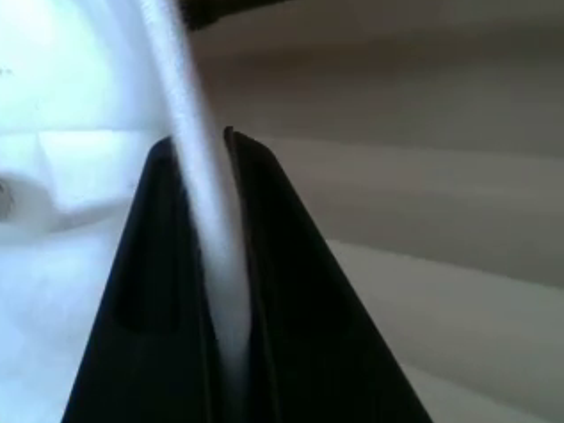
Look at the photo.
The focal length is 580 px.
**Find the depth of the spot at pixel (484, 407). Answer in mm.**
816 millimeters or so.

**At what distance from the camera does the spot at pixel (267, 50) appear, in mm?**
841 millimeters.

**Is the spot at pixel (312, 119) nearer the camera than the spot at pixel (507, 41) is? Reply YES or NO.**
NO.

**Are the camera and the spot at pixel (502, 370) separated by more than 1000 millimeters? Reply YES or NO.**
NO.

